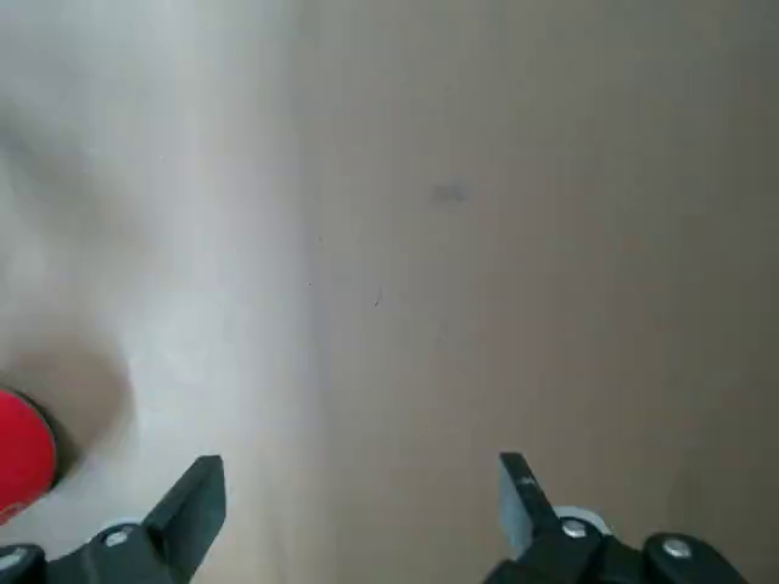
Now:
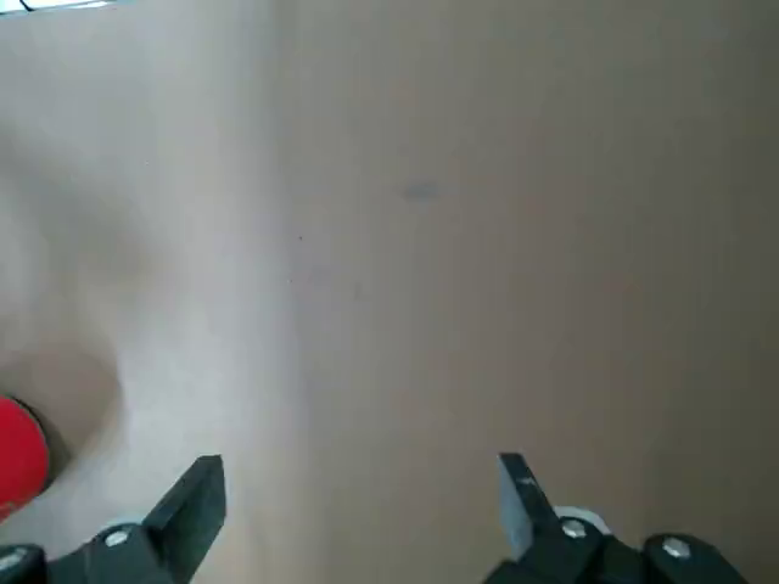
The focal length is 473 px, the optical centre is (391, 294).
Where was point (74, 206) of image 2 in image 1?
[79, 196]
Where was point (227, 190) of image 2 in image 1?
[239, 181]
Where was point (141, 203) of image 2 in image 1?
[149, 195]
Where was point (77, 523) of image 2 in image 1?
[84, 523]
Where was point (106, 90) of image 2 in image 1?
[111, 73]
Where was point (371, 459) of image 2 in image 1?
[388, 463]
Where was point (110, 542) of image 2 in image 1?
on the gripper
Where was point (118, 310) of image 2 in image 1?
[125, 306]
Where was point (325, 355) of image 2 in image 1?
[341, 356]
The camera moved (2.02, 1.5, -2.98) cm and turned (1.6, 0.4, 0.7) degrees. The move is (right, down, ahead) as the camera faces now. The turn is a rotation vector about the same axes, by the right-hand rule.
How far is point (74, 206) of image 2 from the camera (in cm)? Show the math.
Same point in image 1: (79, 196)
Lens distortion: small
Without the rotation = (79, 196) rotated by (-1.6, -0.4, -0.7) degrees = (75, 213)
Disparity in y = 213 - 206 = 7 px, too small to triangulate
Estimated depth ≈ 60.0 cm
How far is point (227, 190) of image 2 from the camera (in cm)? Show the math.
Same point in image 1: (239, 181)
Lens distortion: small
Without the rotation = (239, 181) rotated by (-1.6, -0.4, -0.7) degrees = (235, 197)
Disparity in x = 235 - 227 = 8 px, too small to triangulate
Estimated depth ≈ 58.7 cm
